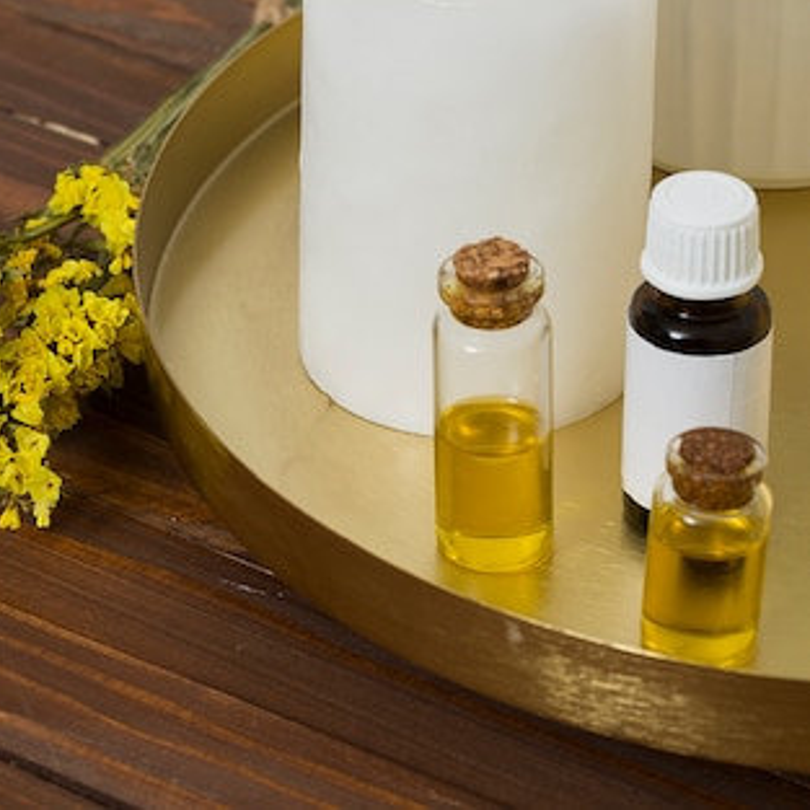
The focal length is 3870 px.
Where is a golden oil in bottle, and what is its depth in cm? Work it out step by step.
Pixel: (492, 410)
Edge pixels: (490, 239), (495, 570)
Apparent size = sqrt((495 - 490)^2 + (570 - 239)^2) = 331 px
True size ≈ 5.9 cm
Distance from the camera = focal length * true size / apparent size = 3870 * 5.9 / 331 = 69.0 cm
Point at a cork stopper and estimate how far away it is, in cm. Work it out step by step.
Pixel: (490, 283)
Edge pixels: (441, 285), (542, 280)
Apparent size = sqrt((542 - 441)^2 + (285 - 280)^2) = 101 px
True size ≈ 1.7 cm
Distance from the camera = focal length * true size / apparent size = 3870 * 1.7 / 101 = 65.1 cm
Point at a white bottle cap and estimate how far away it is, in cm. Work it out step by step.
Pixel: (702, 236)
Edge pixels: (700, 296), (705, 169)
Apparent size = sqrt((705 - 700)^2 + (296 - 169)^2) = 127 px
True size ≈ 2.2 cm
Distance from the camera = focal length * true size / apparent size = 3870 * 2.2 / 127 = 67.0 cm
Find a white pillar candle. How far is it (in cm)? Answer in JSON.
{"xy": [472, 107], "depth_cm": 68.5}
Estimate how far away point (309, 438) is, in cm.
71.7
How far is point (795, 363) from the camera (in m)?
0.737
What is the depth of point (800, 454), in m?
0.713
